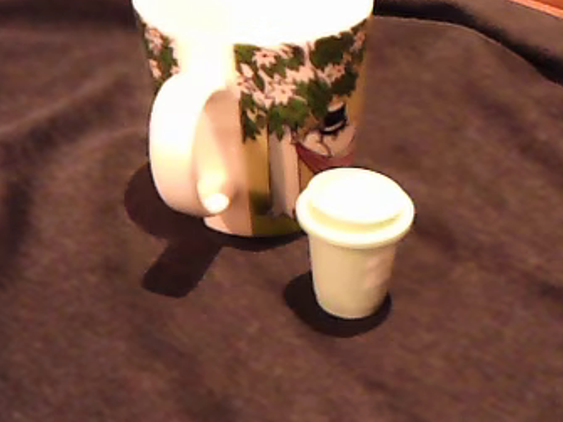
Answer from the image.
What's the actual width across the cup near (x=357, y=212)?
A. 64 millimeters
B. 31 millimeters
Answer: B. 31 millimeters
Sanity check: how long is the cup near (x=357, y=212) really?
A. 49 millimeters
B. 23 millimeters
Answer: A. 49 millimeters
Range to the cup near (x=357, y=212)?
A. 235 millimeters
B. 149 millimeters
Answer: A. 235 millimeters
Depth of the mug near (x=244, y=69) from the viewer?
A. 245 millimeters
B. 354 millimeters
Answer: A. 245 millimeters
